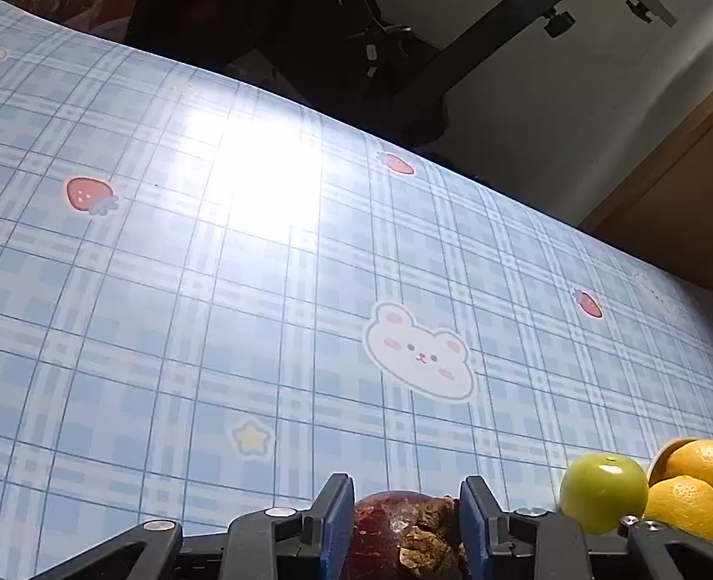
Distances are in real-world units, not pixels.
Compute the norm of the vector from the spot at x=111, y=489 to the spot at x=185, y=524.
Estimated: 2.9 cm.
Compute the norm of the vector from the spot at x=299, y=154 to the spot at x=9, y=299.
Estimated: 20.0 cm.
Compute the norm of the vector from the spot at x=323, y=433 to the spot at x=366, y=53.
Estimated: 65.8 cm.
Tell me the distance between the camera and the spot at x=366, y=53.
Looks like 74.3 cm.
